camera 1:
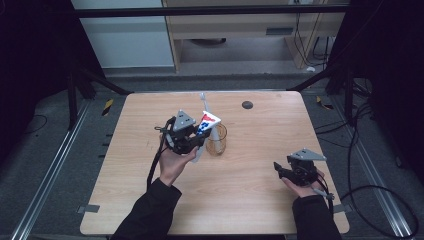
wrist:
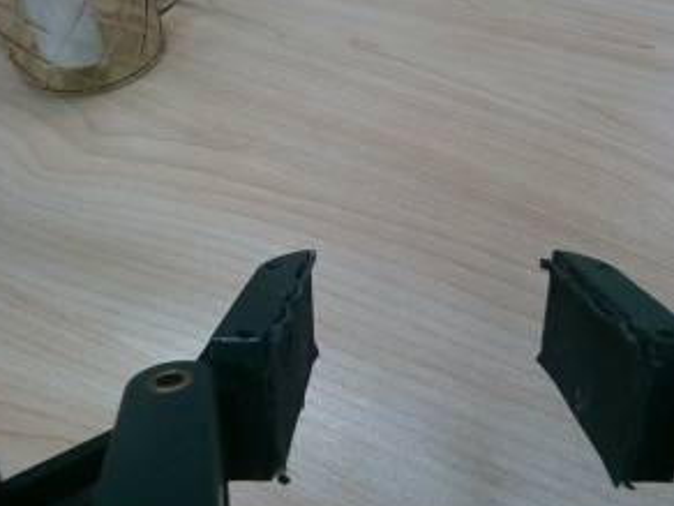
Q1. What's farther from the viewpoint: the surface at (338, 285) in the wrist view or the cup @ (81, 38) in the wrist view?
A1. the cup @ (81, 38) in the wrist view

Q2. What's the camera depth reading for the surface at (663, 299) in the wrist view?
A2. about 15.9 centimeters

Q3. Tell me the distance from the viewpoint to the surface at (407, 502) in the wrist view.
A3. about 13.3 centimeters

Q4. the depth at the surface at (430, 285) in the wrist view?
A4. about 17.1 centimeters

